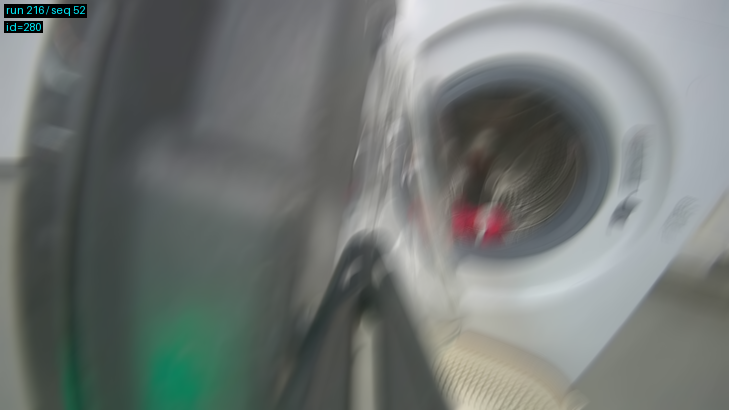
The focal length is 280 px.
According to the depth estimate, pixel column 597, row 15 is 33.5 centimeters from the camera.
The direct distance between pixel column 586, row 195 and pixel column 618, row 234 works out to 9.1 centimeters.
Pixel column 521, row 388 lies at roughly 57.3 centimeters from the camera.
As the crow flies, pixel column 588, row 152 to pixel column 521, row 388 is 48.3 centimeters.
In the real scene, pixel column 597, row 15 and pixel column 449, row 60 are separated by 19.0 centimeters, point to point.
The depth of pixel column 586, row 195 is 43.9 centimeters.
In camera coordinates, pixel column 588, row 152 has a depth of 42.6 centimeters.
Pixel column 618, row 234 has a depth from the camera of 44.7 centimeters.
